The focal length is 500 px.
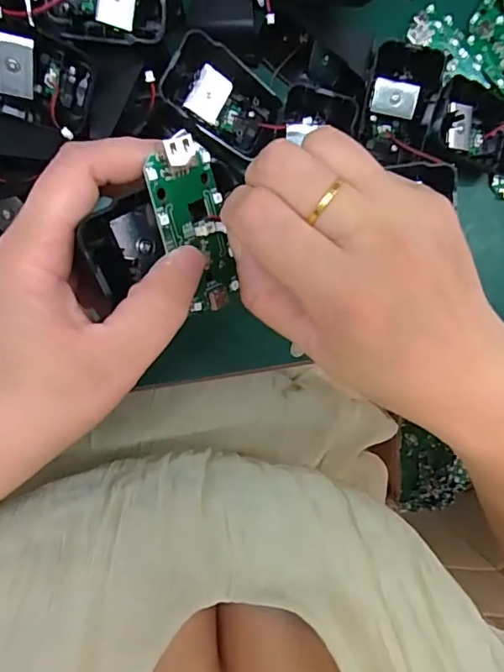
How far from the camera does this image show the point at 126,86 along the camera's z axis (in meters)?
0.266

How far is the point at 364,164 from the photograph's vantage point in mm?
169

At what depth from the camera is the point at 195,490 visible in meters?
0.204

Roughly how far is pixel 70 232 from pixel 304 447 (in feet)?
0.739

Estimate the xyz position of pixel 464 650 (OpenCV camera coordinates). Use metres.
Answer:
(0.077, 0.114, 0.183)

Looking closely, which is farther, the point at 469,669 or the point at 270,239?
the point at 469,669

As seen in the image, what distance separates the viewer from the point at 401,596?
7.45 inches

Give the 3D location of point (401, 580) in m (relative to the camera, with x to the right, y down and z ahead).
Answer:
(0.058, 0.096, 0.198)

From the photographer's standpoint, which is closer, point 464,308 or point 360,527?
point 464,308

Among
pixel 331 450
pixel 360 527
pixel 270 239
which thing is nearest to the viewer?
pixel 270 239

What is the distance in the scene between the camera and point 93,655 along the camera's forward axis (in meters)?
0.140

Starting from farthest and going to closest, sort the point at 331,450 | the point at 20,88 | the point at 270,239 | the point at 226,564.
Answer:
the point at 331,450
the point at 20,88
the point at 226,564
the point at 270,239

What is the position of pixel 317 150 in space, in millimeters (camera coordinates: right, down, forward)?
(22, -62, 170)

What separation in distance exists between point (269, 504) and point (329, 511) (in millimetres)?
27

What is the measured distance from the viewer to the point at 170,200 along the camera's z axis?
18.1 centimetres

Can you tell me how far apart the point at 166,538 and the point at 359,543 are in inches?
3.09

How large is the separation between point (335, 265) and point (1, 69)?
222 mm

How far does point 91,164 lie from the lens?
0.162m

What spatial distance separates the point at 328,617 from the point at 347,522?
5.2 cm

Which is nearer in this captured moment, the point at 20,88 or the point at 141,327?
the point at 141,327

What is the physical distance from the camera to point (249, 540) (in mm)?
186

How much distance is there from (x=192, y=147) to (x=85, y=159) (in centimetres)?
3.9

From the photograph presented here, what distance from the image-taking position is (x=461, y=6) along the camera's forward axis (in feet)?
1.093
